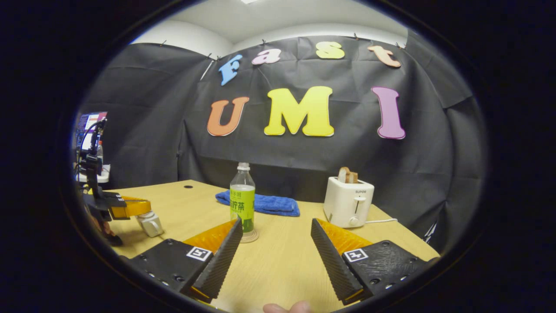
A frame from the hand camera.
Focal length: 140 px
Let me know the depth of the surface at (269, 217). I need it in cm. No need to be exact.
48

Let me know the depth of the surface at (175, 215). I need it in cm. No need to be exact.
35

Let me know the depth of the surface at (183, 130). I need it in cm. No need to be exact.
103

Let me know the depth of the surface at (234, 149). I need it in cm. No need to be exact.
79

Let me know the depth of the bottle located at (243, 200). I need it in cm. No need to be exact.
30

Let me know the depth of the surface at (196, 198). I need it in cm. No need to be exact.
55

